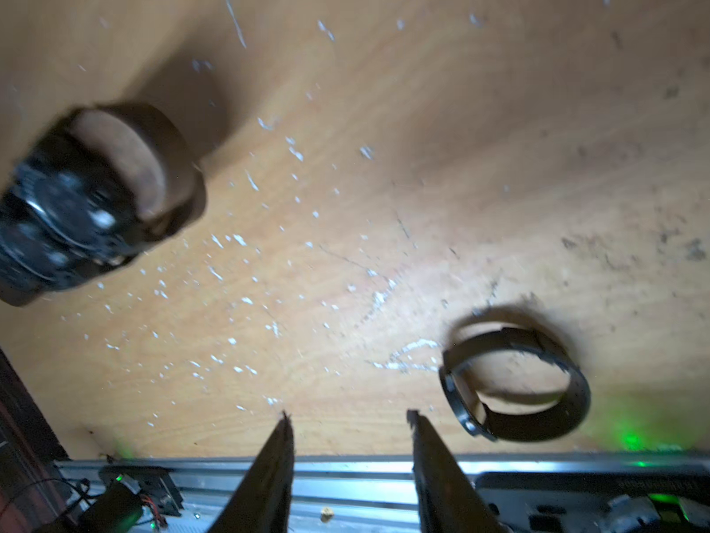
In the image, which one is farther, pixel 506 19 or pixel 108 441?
pixel 108 441

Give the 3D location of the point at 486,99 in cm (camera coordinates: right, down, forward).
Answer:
(6.3, -7.5, 14.5)

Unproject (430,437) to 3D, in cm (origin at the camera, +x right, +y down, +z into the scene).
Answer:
(1.9, 4.0, 7.6)

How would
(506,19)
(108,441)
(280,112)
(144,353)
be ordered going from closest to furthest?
(506,19) < (280,112) < (144,353) < (108,441)

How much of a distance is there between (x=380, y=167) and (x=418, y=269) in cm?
6.1

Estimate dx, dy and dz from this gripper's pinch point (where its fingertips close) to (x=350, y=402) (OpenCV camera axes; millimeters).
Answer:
(-1, 50, 142)

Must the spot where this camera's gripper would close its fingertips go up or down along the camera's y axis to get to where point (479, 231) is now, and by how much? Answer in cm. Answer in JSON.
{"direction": "up", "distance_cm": 6.8}

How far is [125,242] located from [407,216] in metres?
0.150

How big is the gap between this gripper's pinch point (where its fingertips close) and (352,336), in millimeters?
122

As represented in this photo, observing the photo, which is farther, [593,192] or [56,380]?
[56,380]

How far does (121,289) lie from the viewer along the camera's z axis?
0.312 m

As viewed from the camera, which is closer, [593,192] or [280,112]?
[593,192]

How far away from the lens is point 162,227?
16.3cm

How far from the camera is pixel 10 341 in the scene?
0.487m

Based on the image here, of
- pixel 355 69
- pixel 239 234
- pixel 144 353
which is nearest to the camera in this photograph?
pixel 355 69

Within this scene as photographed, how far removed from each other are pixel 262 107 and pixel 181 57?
7.2cm

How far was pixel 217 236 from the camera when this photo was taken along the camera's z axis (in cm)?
23.6

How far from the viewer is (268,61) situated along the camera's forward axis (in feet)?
0.582

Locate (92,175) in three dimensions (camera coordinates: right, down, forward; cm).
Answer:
(-11.8, -3.8, 12.9)

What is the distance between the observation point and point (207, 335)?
0.920 feet

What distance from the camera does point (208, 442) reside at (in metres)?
0.341

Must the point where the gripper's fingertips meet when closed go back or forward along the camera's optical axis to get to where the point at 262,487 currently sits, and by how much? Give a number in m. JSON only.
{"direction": "back", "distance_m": 0.029}

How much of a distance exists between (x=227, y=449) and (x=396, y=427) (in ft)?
0.707

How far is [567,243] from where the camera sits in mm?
151

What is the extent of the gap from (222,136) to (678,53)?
235 millimetres

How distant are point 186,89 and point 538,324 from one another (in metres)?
0.266

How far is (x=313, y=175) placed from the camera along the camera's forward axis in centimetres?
19.0
